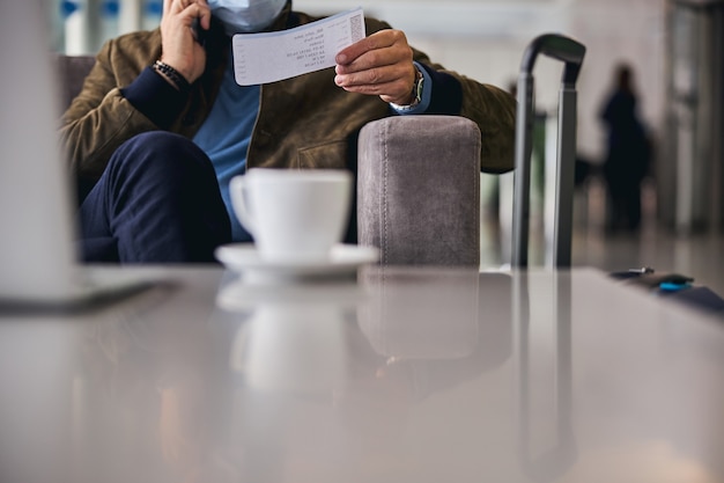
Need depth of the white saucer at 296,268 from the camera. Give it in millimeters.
I'd say 1115 millimeters.

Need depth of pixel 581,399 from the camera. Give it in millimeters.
I'd say 924 millimeters.

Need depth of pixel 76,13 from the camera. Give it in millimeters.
I'd say 1636 millimeters.

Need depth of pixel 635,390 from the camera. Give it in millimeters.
I'd say 934 millimeters.

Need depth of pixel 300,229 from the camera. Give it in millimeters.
I'd say 1145 millimeters.

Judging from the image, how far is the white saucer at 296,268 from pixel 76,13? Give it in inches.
They're about 28 inches apart.

